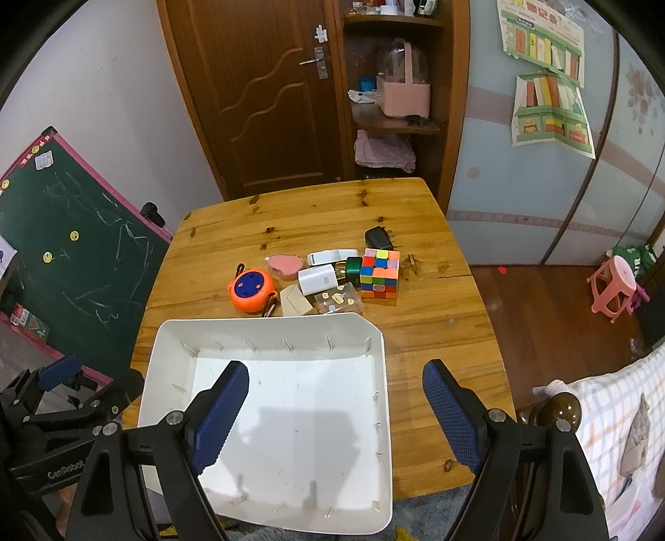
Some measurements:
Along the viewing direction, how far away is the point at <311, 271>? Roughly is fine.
39 cm.

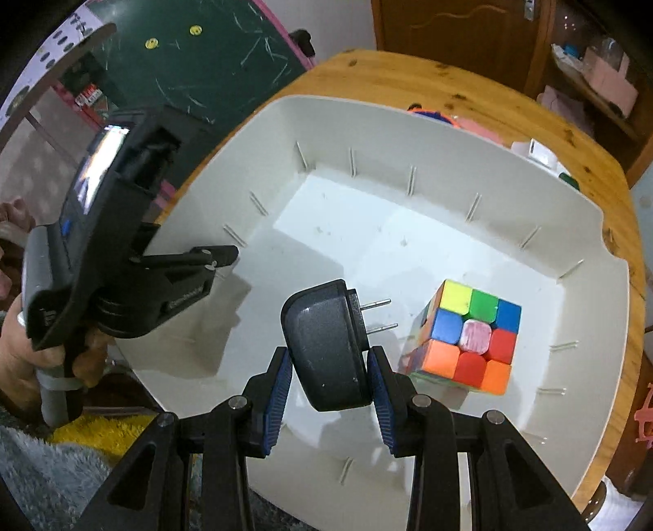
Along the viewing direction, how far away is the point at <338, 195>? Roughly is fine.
23 cm.

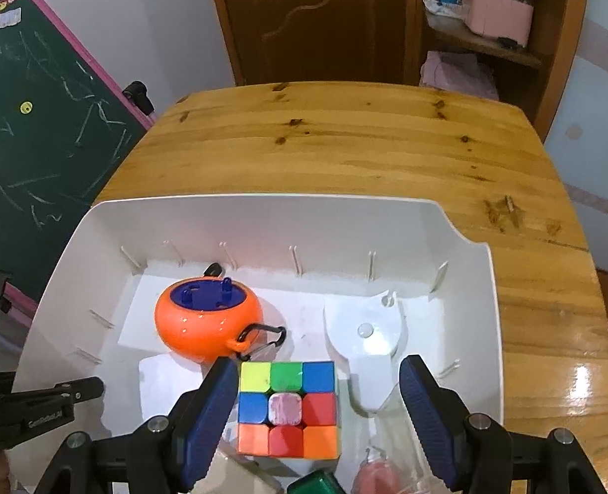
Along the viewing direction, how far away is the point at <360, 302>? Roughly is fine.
21 cm.

